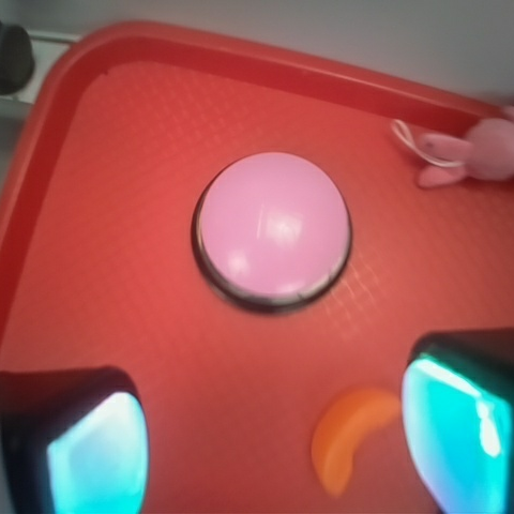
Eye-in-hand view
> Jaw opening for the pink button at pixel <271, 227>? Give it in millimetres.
That'd be about 74 mm.
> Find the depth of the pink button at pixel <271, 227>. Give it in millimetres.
167 mm from the camera.
